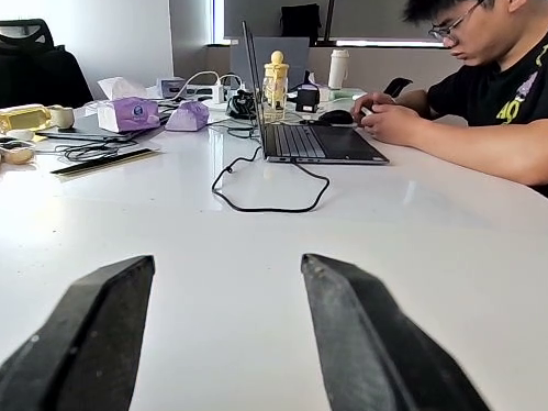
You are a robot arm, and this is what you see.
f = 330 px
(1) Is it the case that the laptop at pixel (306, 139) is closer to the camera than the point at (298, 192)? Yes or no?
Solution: no
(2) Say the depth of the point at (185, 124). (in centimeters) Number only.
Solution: 88.0
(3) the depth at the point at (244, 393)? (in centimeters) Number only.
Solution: 20.7
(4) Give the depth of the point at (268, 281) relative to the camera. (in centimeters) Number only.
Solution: 32.0
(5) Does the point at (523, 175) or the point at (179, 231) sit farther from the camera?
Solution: point at (523, 175)
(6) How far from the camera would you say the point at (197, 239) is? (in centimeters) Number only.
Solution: 38.2
